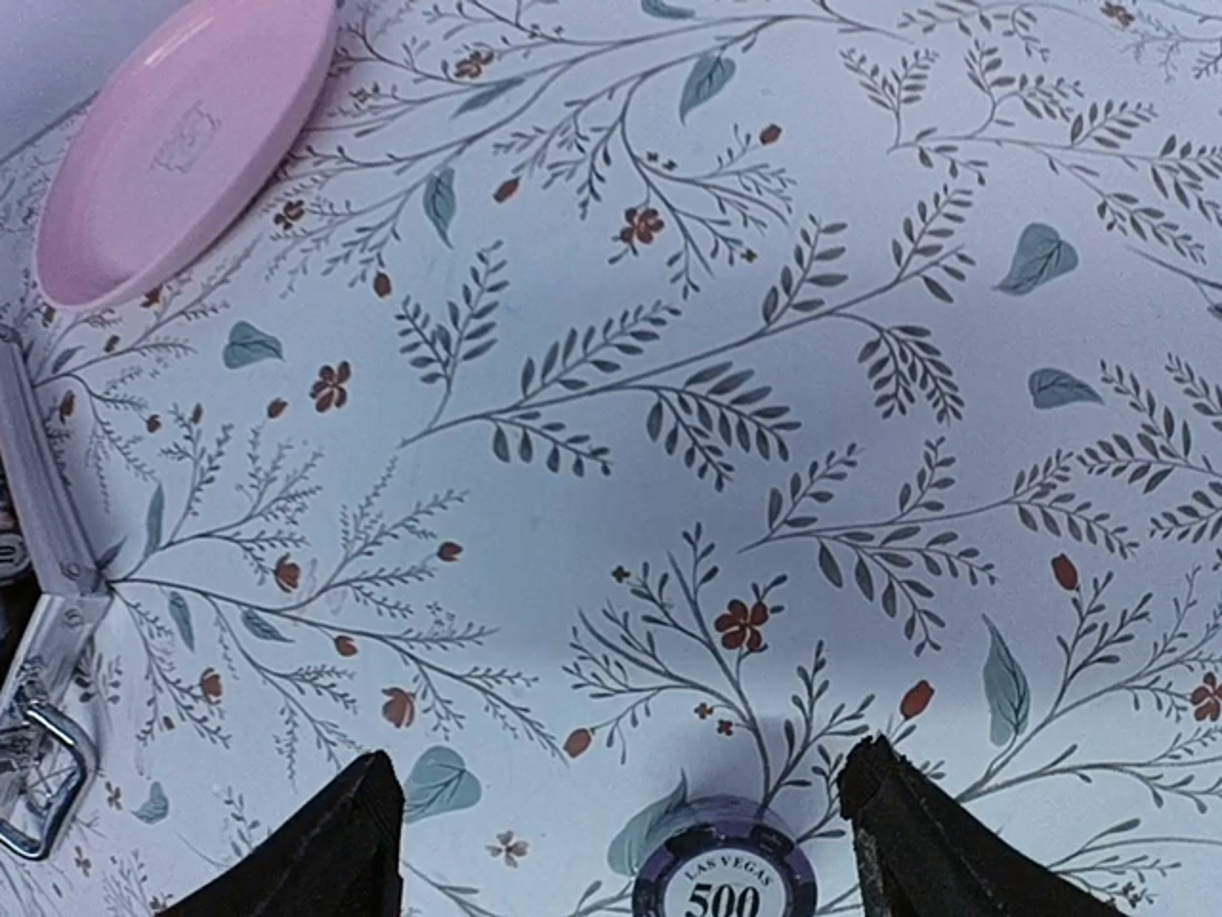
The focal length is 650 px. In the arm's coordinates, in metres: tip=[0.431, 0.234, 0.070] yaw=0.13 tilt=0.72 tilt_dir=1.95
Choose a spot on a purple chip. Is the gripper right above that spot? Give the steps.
Purple chip: pixel (732, 877)
Where the gripper would land: (673, 727)
Error right in the image ~ 0.015 m
Error up in the image ~ -0.030 m
Image right, in the arm's axes = (cos(yaw), sin(yaw)) = (cos(0.13), sin(0.13)) = (0.992, 0.130)
Image up, in the arm's axes = (-sin(yaw), cos(yaw)) = (-0.130, 0.992)
Move = error right * image right + error up * image up = 0.015 * (0.992, 0.130) + (-0.030) * (-0.130, 0.992) = (0.019, -0.028) m
Goal = tip + move = (0.431, 0.234) + (0.019, -0.028) = (0.450, 0.206) m
Distance to move = sqrt(0.019**2 + (-0.028)**2) = 0.034 m
Lined up (within 0.02 m)? 0.034 >= 0.02, so no
